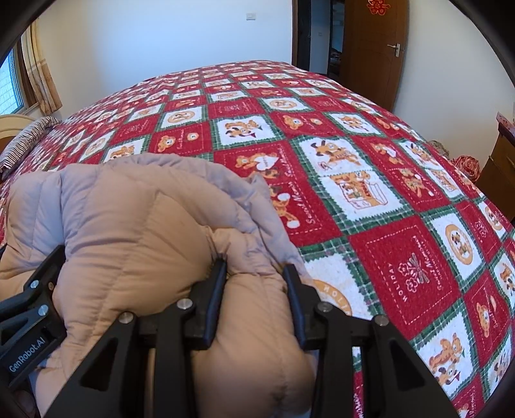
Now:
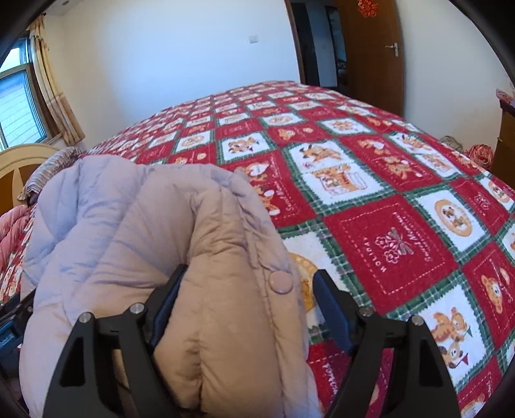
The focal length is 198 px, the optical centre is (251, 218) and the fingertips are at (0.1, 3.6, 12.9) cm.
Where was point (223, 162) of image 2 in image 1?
[221, 147]
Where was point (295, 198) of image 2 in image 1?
[315, 208]
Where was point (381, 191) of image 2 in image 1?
[401, 209]
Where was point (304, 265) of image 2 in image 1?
[333, 295]
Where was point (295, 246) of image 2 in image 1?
[322, 271]
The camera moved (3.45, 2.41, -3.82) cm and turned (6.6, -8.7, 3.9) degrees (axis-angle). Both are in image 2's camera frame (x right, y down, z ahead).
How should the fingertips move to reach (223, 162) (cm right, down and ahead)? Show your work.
Match in image 1: (221, 147)
Lens distortion: small
With the camera's turn undone = (221, 147) rotated by (-6.6, 8.7, -3.9) degrees = (248, 174)
Shift in x = 248 − 223 = 25 px
Pixels from centre = 248 − 251 = -3 px
Depth = (focal length × move right − pixels from centre × move ahead) ÷ shift = (198 × 3.45 − (-3) × (-3.82)) ÷ 25 = (683.1 − 11.46) ÷ 25 = 671.64 ÷ 25 = 26.9 cm
Right of the camera ≈ -3.9 cm
Down from the camera ≈ -8.0 cm
From the fingertips = (right, down, depth) − fingertips = (-3.9, -8.0, 26.9) − (0.1, 3.6, 12.9) = (-4.0, -11.6, 14.0) cm
Between the fingers? no
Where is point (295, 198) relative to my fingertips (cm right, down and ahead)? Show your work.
Match in image 1: (315, 208)
Lens distortion: small
With the camera's turn undone = (315, 208) rotated by (-6.6, 8.7, -3.9) degrees = (350, 225)
Shift in x = 350 − 295 = 55 px
Pixels from centre = 350 − 251 = 99 px
Depth = (focal length × move right − pixels from centre × move ahead) ÷ shift = (198 × 3.45 − 99 × (-3.82)) ÷ 55 = (683.1 − (-378.18)) ÷ 55 = 1061.28 ÷ 55 = 19.3 cm
Right of the camera = (x − centre x) × depth ÷ focal length = (295 − 251) × 19.3 ÷ 198 = 4.3 cm
Down from the camera = (y − centre y) × depth ÷ focal length = (198 − 218) × 19.3 ÷ 198 = -1.9 cm
From the fingertips = (right, down, depth) − fingertips = (4.3, -1.9, 19.3) − (0.1, 3.6, 12.9) = (4.2, -5.5, 6.4) cm
Between the fingers? no
